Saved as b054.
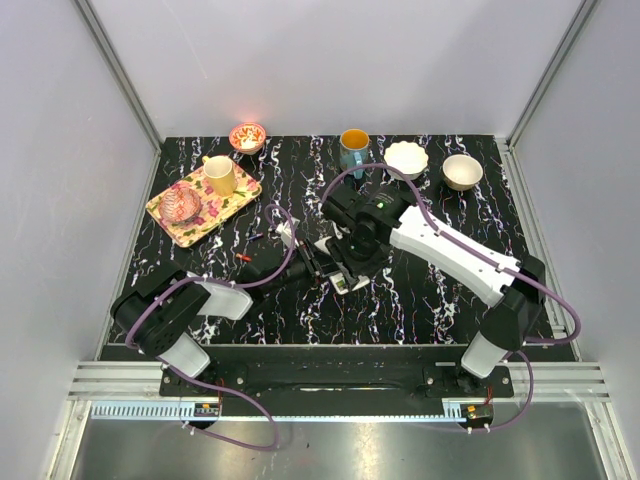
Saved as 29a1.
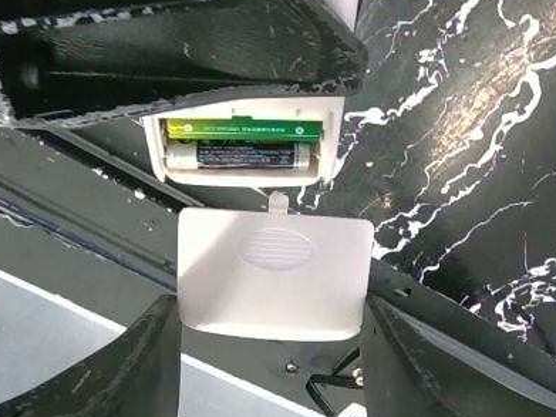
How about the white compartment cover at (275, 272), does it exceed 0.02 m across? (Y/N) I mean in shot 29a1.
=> Y
